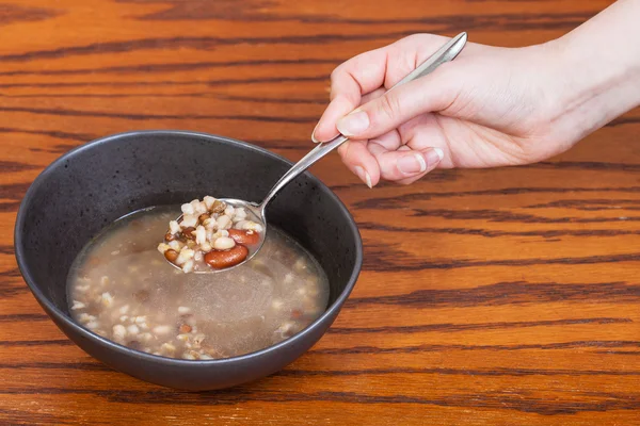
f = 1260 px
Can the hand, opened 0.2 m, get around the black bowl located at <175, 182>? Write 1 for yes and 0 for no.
1
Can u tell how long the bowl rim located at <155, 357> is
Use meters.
0.146 m
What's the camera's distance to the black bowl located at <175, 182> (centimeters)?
65.2 cm
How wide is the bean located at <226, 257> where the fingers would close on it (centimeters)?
0.8 cm
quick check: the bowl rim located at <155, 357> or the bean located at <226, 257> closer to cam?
The bowl rim
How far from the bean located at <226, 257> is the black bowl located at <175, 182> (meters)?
0.061 m
